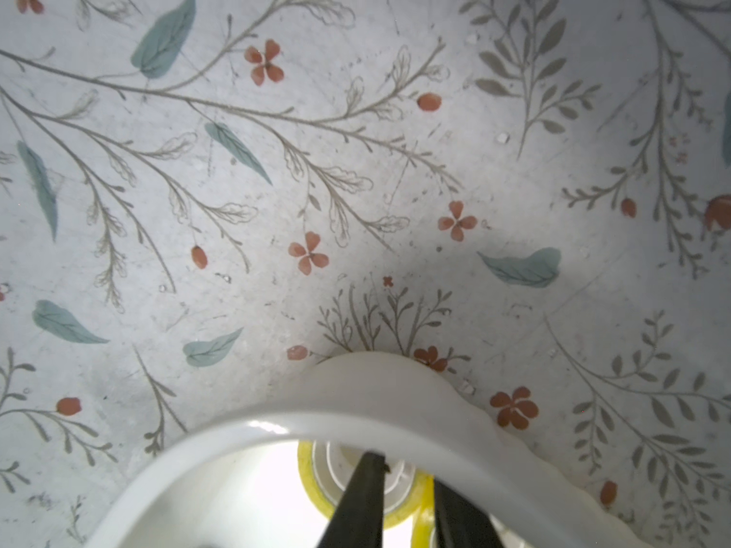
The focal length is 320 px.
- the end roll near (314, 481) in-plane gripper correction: Left: 4 cm, down: 3 cm.
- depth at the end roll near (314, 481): 12 cm.
